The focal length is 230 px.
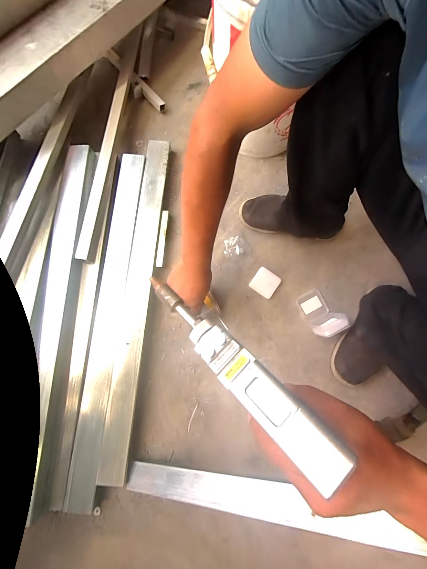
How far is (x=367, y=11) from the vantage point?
0.541 feet

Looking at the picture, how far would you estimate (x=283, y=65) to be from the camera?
0.21 m

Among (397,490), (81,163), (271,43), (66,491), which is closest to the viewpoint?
(397,490)

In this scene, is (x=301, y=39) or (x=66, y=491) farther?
(x=66, y=491)

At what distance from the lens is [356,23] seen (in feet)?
0.57

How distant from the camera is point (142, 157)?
61.9cm

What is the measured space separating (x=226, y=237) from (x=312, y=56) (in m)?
0.42

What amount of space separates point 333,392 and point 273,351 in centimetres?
16.3

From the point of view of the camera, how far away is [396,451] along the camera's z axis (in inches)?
7.52

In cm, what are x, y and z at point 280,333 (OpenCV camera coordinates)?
(16.6, 12.2, 56.7)

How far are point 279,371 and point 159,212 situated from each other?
1.641 feet

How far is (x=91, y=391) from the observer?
19.82 inches

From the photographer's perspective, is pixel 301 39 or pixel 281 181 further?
pixel 281 181

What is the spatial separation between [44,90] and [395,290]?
35.91 inches

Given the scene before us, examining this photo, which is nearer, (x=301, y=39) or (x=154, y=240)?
(x=301, y=39)

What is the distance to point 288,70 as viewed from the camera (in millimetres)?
211

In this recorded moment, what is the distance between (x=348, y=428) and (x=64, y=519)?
0.65 meters

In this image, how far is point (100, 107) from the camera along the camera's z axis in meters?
0.74

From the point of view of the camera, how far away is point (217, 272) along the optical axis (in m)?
0.59

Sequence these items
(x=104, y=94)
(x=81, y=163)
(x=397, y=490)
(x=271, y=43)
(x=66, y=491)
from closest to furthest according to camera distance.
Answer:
(x=397, y=490), (x=271, y=43), (x=66, y=491), (x=81, y=163), (x=104, y=94)

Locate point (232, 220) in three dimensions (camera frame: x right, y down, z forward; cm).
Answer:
(5.3, -17.5, 62.1)

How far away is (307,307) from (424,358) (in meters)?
0.26

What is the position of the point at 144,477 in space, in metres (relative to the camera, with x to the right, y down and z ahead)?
(-0.141, 0.395, 0.464)
